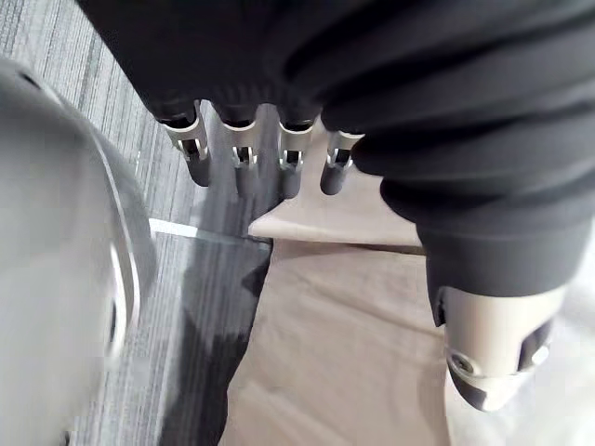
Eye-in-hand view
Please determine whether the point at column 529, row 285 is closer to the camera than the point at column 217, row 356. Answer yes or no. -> Yes
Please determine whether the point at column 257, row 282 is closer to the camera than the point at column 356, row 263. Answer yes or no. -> No
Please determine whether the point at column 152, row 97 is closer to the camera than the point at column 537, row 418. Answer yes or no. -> Yes
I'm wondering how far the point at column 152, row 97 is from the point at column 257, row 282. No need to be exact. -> Best guess: 0.59 m.
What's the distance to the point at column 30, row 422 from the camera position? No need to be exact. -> The camera is 0.13 m from the point at column 30, row 422.
